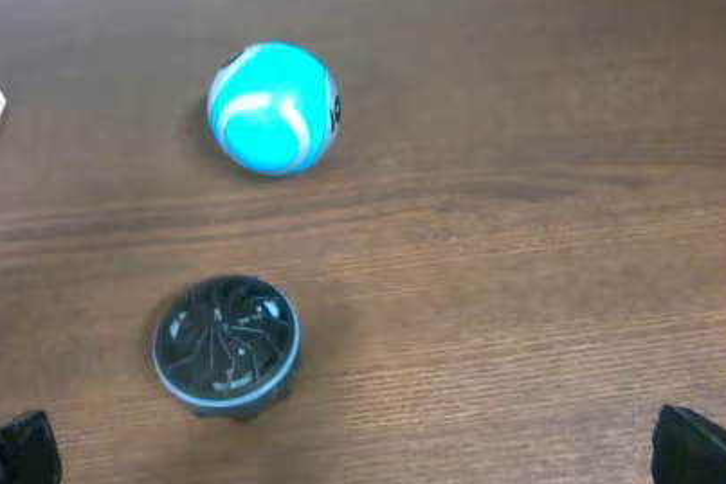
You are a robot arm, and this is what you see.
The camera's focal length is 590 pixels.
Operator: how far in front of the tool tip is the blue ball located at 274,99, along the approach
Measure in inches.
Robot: Looks like 7 inches.
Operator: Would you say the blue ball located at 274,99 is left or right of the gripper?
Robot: From what I can see, left.
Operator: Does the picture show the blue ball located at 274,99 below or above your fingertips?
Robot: In the picture, the blue ball located at 274,99 is above the fingertips.
